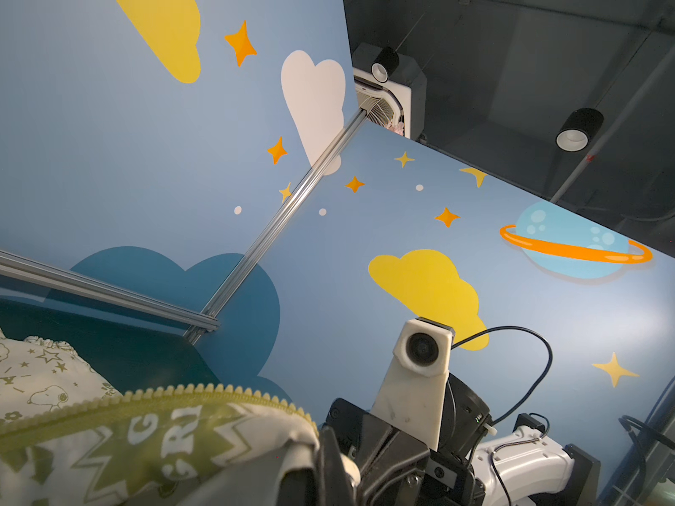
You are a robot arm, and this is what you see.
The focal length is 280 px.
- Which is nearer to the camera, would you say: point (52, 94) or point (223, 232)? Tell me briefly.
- The closer one is point (52, 94).
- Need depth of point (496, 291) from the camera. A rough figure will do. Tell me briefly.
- It's 77 centimetres away.
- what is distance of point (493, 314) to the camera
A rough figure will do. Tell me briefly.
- Roughly 75 centimetres.
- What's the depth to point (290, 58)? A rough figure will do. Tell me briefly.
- Looks like 69 centimetres.
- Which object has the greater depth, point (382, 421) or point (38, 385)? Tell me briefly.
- Point (38, 385) lies farther out.
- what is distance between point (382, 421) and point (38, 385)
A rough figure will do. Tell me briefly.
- Roughly 41 centimetres.
